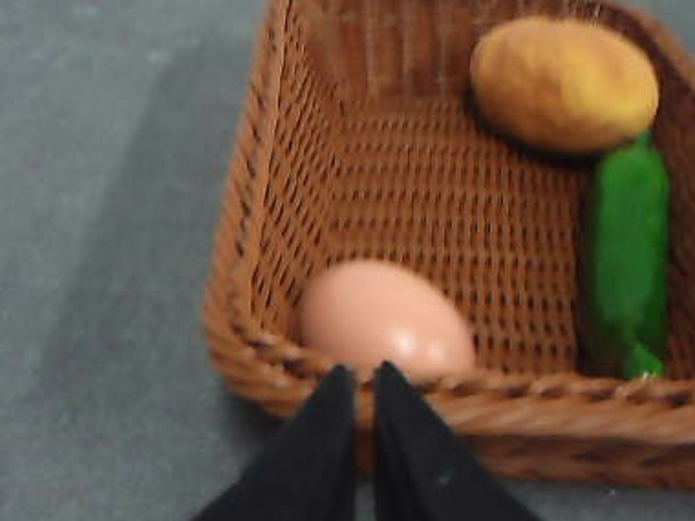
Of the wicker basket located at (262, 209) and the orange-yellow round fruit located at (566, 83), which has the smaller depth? wicker basket
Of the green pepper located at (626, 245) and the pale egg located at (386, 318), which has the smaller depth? pale egg
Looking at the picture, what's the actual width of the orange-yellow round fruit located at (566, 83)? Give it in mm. 84
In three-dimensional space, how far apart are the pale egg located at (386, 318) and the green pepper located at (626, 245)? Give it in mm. 108
